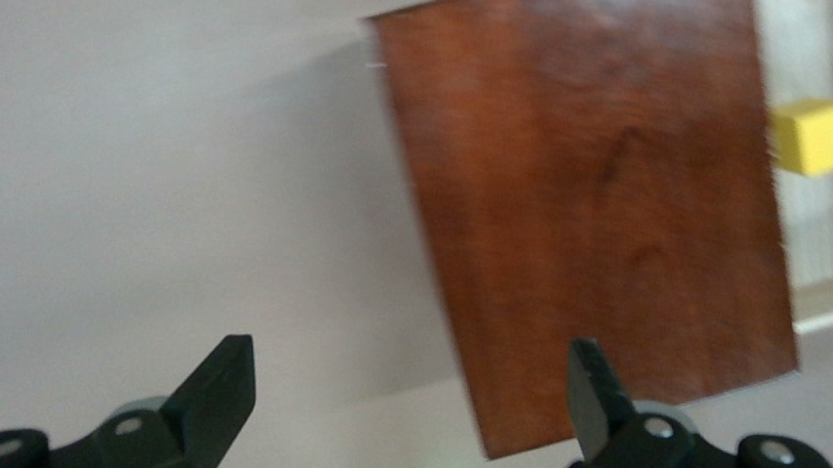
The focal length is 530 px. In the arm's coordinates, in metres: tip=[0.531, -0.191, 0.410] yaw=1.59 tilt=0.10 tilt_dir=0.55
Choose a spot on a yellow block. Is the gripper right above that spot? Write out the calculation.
Yellow block: at (817, 131)
Going straight down, the gripper lands at: (413, 201)
Gap right in the picture ≈ 0.329 m
Gap up in the picture ≈ 0.035 m
Picture right, in the arm's axes = (cos(yaw), sin(yaw)) = (cos(1.59), sin(1.59)) = (-0.019, 1.000)
Picture up, in the arm's axes = (-sin(yaw), cos(yaw)) = (-1.000, -0.019)
Move = gap right × picture right + gap up × picture up = 0.329 × (-0.019, 1.000) + 0.035 × (-1.000, -0.019) = (-0.041, 0.328) m
Target = tip + move = (0.531, -0.191) + (-0.041, 0.328) = (0.490, 0.137) m
Distance to move = √((-0.041)² + 0.328²) = 0.331 m
Lined up (within 0.02 m)? 0.331 ≥ 0.02, so no
